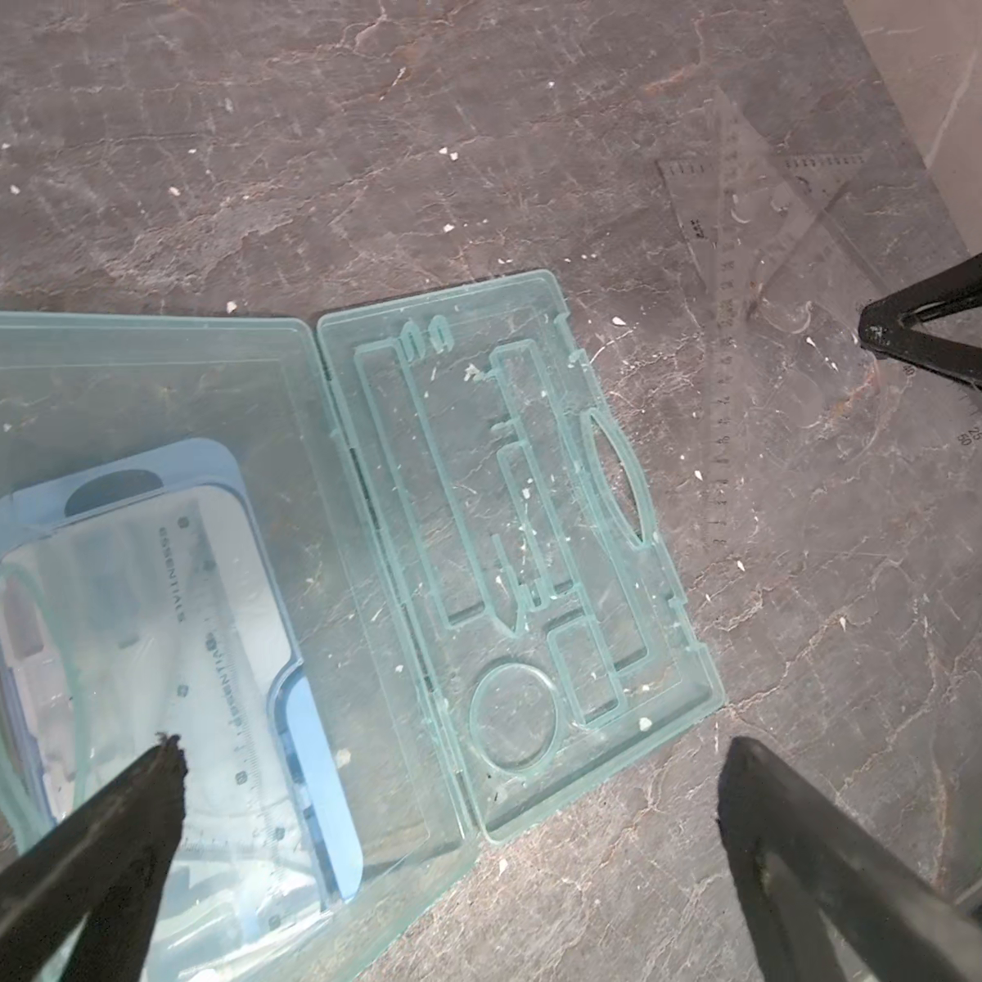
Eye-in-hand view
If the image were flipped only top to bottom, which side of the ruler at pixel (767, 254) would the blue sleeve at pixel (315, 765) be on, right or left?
left
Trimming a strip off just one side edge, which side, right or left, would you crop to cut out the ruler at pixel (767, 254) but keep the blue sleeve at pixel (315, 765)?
right
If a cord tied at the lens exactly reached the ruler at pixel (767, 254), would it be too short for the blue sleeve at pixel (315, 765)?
no
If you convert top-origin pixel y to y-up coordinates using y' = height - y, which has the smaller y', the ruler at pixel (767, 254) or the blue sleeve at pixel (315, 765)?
the blue sleeve
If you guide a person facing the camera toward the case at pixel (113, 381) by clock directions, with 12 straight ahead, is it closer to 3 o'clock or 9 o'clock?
3 o'clock
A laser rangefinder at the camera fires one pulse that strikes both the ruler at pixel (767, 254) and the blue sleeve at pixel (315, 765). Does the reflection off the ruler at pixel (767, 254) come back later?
yes
